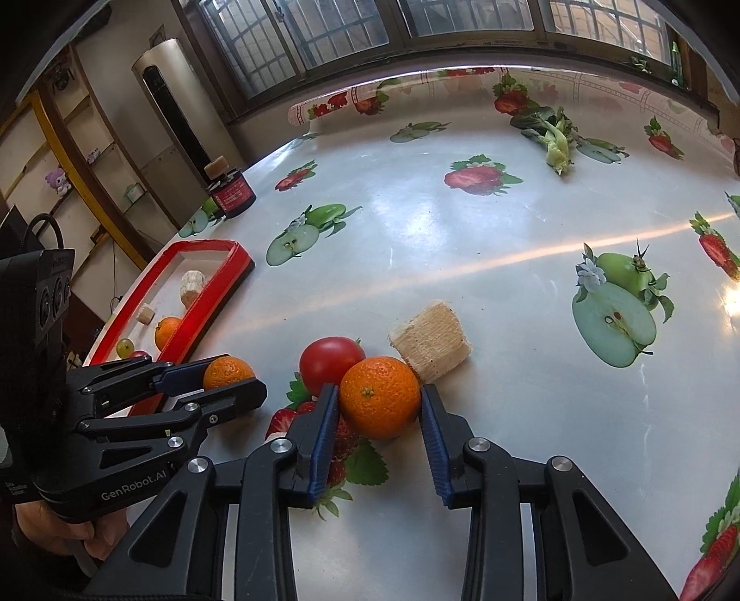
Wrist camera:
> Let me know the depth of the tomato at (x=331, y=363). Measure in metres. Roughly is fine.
0.13 metres.
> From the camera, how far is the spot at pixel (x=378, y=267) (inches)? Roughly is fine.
8 inches.
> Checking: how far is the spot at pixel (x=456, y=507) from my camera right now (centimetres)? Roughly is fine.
7 centimetres.
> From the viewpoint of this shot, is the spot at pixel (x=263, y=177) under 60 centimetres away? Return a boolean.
True
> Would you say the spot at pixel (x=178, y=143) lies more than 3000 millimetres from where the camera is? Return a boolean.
False
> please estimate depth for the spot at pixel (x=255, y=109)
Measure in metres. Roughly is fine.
1.37 metres.
